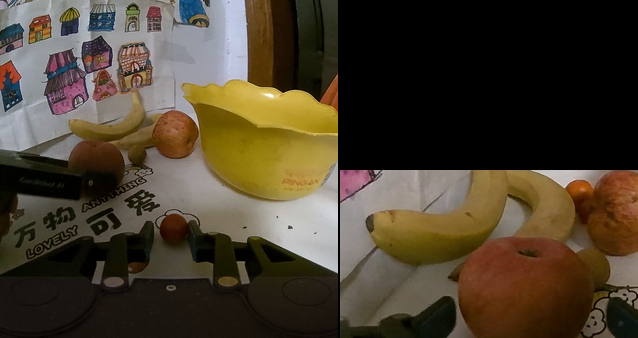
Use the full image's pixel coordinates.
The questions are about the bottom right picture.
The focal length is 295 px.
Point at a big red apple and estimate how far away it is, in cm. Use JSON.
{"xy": [524, 296], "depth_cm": 12.5}
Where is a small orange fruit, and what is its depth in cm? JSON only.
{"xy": [579, 192], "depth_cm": 27.2}
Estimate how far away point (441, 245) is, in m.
0.19
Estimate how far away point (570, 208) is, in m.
0.25
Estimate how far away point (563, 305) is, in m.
0.13
